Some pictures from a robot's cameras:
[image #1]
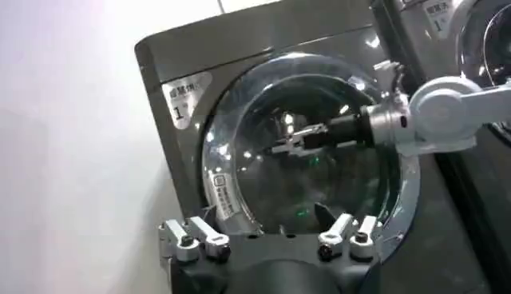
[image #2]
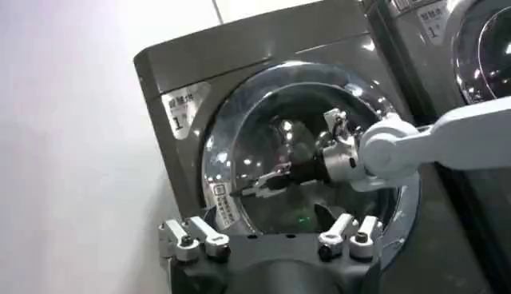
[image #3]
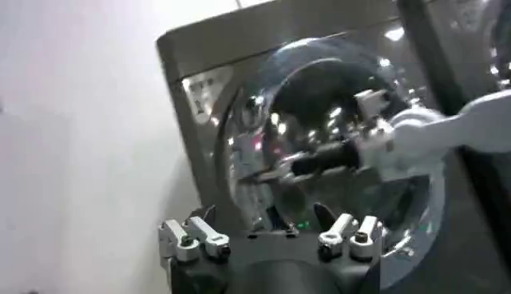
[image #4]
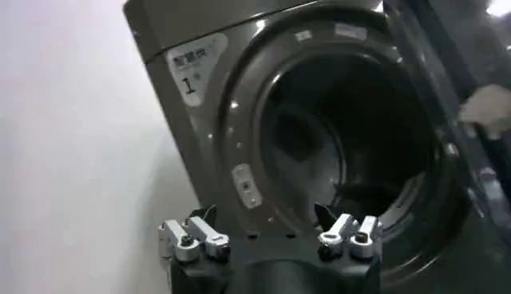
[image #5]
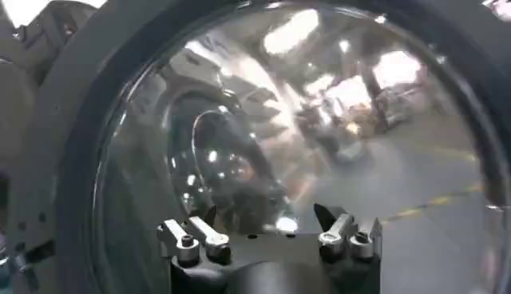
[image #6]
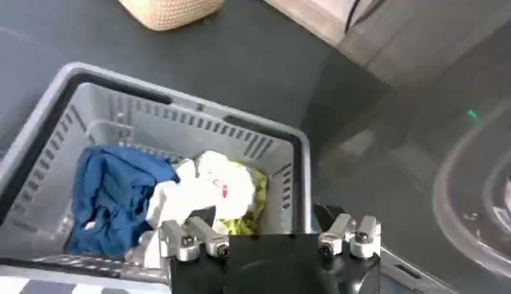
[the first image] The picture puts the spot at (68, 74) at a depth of 5 feet.
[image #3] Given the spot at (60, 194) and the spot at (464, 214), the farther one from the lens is the spot at (60, 194).
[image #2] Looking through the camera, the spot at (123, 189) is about 5 feet away.
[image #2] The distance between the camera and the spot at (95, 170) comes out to 5 feet.
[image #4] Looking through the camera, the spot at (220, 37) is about 2 feet away.
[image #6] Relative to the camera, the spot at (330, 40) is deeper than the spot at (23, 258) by 3 feet.
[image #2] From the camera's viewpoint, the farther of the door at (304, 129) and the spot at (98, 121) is the spot at (98, 121).
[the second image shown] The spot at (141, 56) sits 2 feet from the camera.
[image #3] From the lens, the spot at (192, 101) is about 2 feet away.
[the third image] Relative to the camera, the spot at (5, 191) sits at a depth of 5 feet.
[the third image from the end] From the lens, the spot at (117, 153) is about 4 feet away.
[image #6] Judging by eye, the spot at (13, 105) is 2 feet from the camera.
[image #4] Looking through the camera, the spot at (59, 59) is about 4 feet away.
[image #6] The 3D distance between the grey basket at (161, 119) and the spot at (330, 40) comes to 3 feet.
